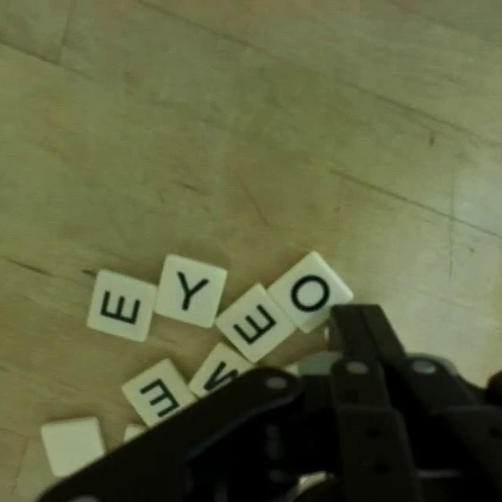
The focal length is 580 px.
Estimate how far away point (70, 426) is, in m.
0.187
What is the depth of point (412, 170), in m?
0.164
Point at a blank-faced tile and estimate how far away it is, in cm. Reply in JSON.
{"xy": [73, 445], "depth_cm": 18.8}
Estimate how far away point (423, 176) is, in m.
0.165
